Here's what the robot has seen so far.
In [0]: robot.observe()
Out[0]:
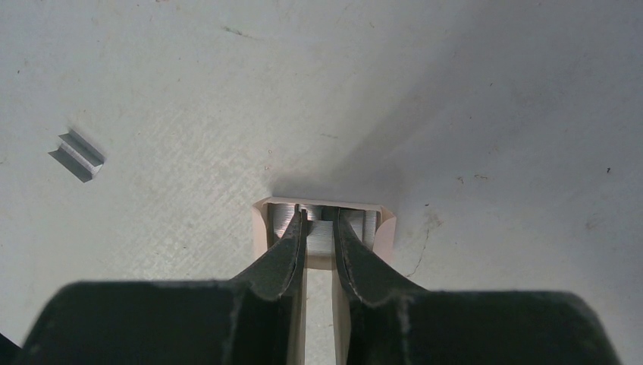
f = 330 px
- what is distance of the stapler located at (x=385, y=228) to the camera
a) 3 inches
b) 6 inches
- b) 6 inches
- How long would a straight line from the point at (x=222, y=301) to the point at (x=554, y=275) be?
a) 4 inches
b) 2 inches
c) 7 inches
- c) 7 inches
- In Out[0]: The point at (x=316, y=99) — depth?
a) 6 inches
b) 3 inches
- a) 6 inches
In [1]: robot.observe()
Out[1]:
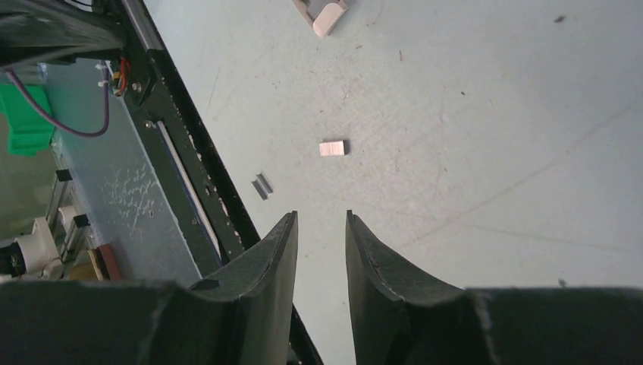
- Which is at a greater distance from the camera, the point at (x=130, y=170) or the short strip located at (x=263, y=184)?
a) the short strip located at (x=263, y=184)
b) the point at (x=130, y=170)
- b) the point at (x=130, y=170)
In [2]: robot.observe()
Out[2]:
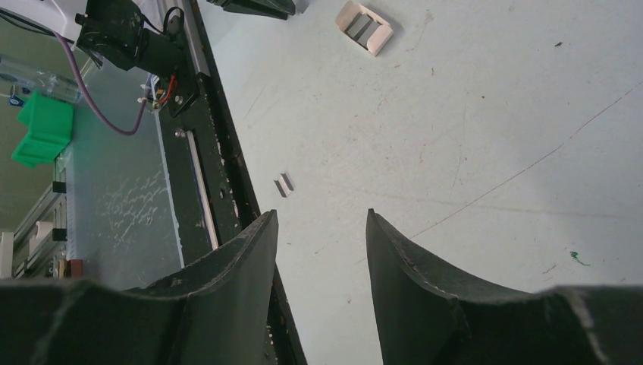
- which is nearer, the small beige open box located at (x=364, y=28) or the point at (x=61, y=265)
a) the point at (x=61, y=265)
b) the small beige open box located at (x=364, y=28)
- b) the small beige open box located at (x=364, y=28)
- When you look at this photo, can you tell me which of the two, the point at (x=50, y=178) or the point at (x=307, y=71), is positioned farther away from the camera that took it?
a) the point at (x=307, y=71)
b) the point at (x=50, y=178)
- b) the point at (x=50, y=178)
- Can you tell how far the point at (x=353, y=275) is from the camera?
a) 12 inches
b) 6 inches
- a) 12 inches
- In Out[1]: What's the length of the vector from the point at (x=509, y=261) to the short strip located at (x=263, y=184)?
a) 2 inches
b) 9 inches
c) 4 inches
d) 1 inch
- b) 9 inches
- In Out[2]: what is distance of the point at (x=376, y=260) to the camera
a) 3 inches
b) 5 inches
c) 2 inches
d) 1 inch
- b) 5 inches
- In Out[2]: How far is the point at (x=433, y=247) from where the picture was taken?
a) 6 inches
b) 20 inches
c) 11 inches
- c) 11 inches
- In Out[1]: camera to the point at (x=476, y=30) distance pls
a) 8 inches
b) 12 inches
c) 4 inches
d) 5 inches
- a) 8 inches
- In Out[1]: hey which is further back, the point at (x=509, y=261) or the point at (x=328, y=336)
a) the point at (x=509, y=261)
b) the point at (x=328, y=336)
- b) the point at (x=328, y=336)
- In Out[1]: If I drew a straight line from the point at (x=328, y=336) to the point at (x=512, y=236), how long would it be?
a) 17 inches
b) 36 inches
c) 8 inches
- c) 8 inches
